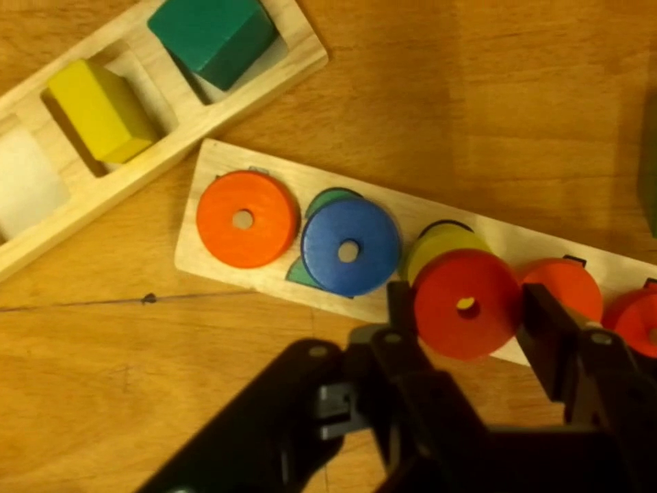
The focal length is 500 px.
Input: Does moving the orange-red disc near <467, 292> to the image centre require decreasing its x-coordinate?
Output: yes
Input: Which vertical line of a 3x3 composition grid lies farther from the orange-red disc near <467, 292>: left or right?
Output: left
